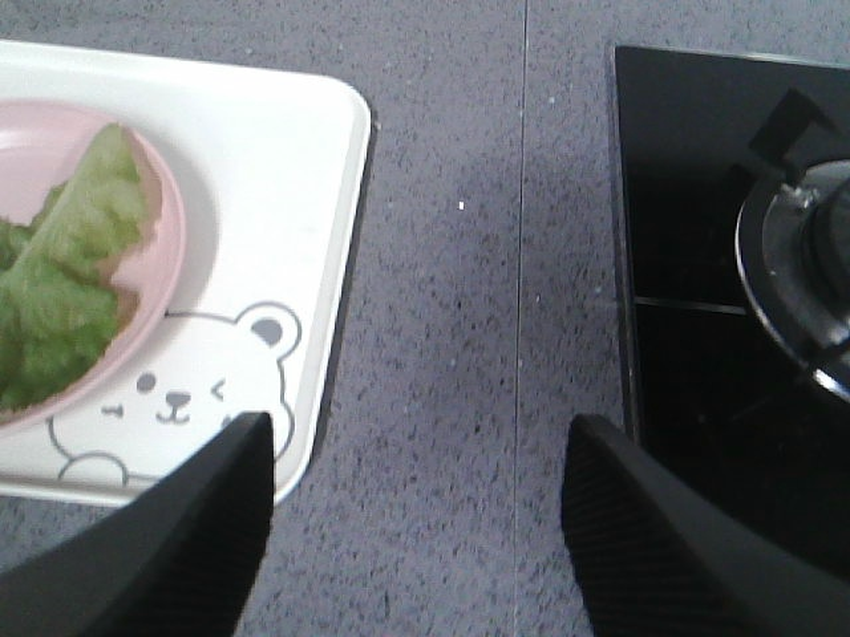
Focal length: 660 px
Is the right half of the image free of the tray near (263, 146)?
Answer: yes
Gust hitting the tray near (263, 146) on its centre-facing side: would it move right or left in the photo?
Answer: left
